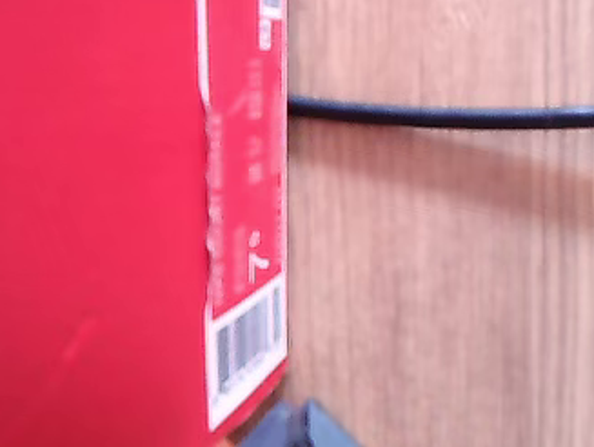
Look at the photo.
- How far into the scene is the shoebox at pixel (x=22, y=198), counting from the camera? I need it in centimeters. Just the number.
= 9.4
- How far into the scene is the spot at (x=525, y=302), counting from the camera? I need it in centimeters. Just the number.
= 16.7
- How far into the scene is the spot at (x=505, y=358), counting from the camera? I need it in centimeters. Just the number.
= 17.0
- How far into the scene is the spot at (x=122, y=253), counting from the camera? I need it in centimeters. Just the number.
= 11.4
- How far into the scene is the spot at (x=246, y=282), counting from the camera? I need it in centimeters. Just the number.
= 15.7
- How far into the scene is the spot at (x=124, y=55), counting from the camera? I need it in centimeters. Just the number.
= 11.1
